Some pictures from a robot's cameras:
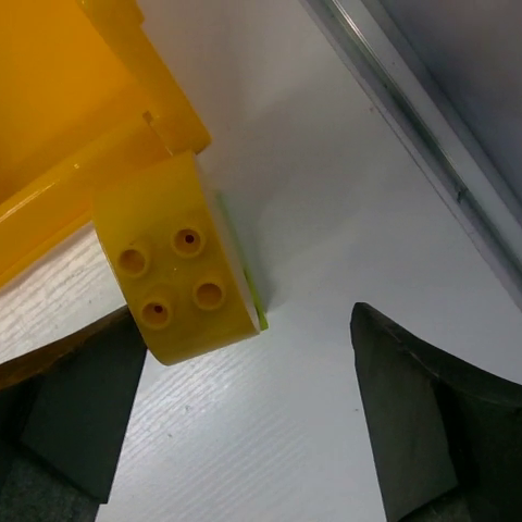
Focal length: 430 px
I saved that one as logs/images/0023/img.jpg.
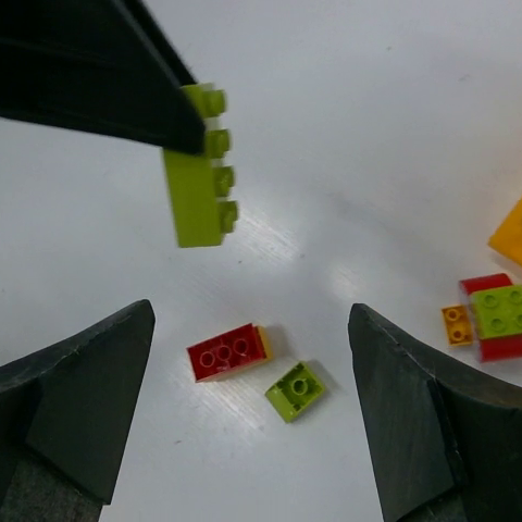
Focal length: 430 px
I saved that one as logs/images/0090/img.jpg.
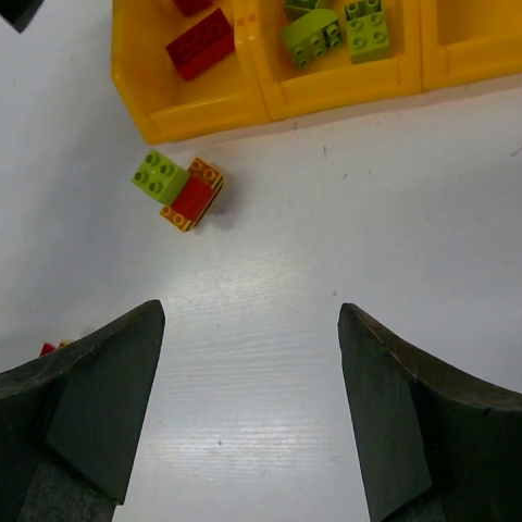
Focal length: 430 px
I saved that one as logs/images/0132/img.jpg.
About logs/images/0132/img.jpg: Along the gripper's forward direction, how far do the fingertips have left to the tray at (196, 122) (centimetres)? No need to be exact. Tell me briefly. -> About 24 centimeters.
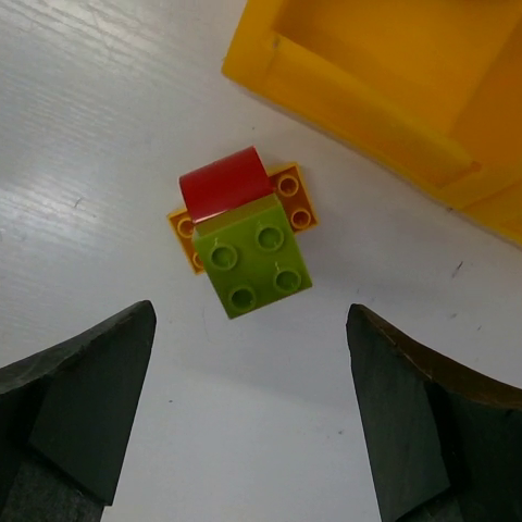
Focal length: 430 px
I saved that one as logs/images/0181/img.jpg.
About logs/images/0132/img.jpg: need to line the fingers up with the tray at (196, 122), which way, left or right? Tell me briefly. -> Going by the photo, left.
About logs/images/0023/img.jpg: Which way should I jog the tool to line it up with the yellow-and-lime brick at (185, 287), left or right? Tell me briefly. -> From what I can see, left.
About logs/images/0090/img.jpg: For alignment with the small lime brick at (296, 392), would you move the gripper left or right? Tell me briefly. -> Right.
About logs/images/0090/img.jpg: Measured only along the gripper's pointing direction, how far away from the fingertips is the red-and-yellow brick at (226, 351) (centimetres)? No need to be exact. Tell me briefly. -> 9 centimeters more.
